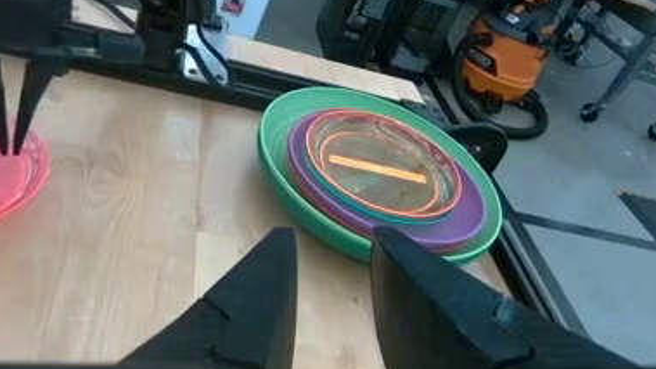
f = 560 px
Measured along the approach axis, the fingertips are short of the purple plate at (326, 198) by 332 millimetres.
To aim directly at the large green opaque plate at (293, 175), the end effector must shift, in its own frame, down.
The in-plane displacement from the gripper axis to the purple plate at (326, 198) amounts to 31 millimetres to the right and 146 millimetres down.
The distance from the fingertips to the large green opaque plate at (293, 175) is 381 millimetres.
